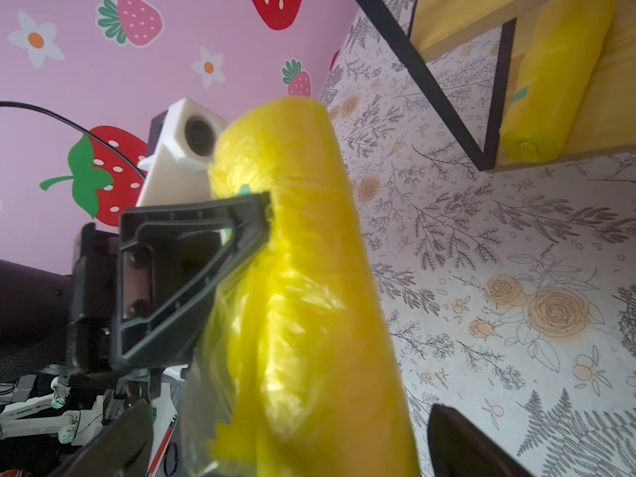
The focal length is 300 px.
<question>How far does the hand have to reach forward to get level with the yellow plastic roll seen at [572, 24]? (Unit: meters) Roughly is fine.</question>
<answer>Still 0.25 m.</answer>
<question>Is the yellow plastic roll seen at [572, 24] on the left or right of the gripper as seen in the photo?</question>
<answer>It's right for the yellow plastic roll seen at [572, 24].</answer>
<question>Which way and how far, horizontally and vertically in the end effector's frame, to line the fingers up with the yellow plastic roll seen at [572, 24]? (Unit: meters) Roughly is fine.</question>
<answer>Aligning the claw with the yellow plastic roll seen at [572, 24] in the tool frame takes 0.24 m right and 0.14 m up.</answer>
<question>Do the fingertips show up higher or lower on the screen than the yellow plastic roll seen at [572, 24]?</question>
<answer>In the image, the fingertips appear lower than the yellow plastic roll seen at [572, 24].</answer>
